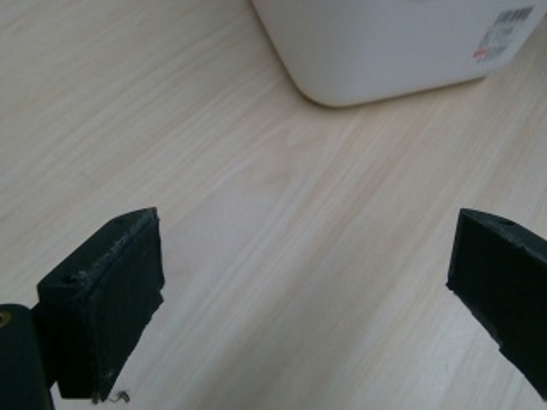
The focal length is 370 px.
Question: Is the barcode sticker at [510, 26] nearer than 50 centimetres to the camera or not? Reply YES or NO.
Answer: YES

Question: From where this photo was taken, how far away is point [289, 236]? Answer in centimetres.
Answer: 21.0 centimetres or so.

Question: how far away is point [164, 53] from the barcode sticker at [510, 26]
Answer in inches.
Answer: About 9.3 inches apart.

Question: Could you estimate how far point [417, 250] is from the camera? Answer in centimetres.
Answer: 20.7 centimetres or so.

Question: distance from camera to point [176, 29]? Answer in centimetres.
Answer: Maybe 29.7 centimetres.

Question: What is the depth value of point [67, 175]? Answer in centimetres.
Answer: Somewhere near 22.8 centimetres.

